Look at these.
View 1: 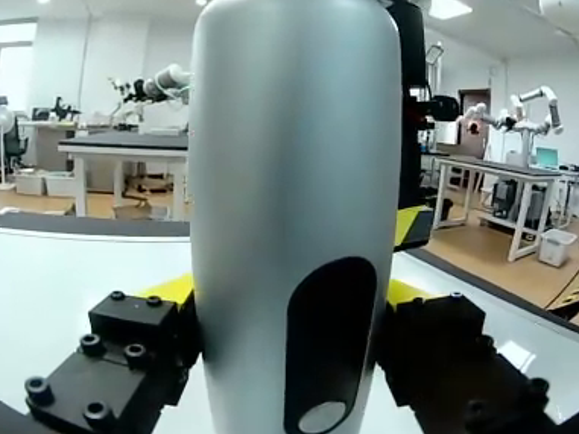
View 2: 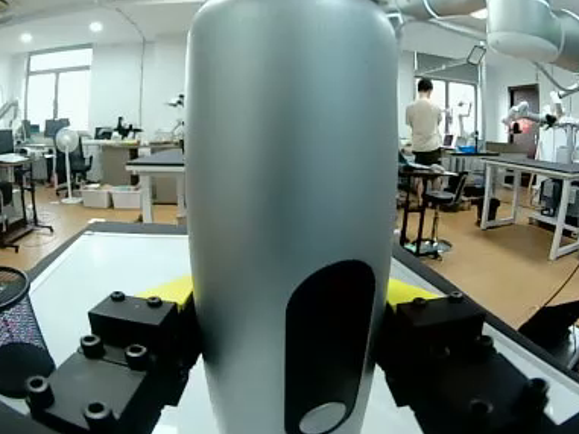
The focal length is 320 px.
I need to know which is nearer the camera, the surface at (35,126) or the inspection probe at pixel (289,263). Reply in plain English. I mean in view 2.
The inspection probe at pixel (289,263) sits closer.

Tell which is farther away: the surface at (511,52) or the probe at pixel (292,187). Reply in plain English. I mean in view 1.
My answer is the surface at (511,52).

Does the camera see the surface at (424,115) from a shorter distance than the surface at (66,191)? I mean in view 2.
Yes.

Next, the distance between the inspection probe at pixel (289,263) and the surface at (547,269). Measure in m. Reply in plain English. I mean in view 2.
They're about 2.76 m apart.

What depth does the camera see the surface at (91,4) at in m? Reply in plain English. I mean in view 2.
Estimated at 2.84 m.

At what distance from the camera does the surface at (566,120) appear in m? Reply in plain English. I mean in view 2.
Maybe 2.30 m.

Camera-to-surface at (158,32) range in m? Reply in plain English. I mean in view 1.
Depth: 4.00 m.

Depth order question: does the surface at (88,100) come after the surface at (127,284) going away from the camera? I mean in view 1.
Yes.

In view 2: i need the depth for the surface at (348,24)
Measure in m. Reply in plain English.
That's 0.06 m.

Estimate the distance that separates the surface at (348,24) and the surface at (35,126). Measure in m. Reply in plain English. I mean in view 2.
I'd say 6.62 m.

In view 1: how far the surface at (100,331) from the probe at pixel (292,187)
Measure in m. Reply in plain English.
Around 0.06 m.

